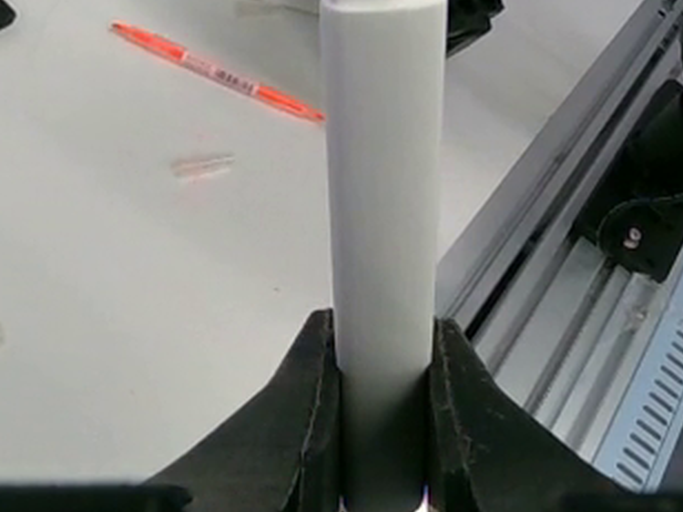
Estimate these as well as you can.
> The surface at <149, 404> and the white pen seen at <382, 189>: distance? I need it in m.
0.337 metres
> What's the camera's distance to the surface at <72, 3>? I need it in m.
0.521 metres
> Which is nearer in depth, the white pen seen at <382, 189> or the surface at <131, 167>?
the white pen seen at <382, 189>
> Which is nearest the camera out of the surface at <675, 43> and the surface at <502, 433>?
the surface at <502, 433>
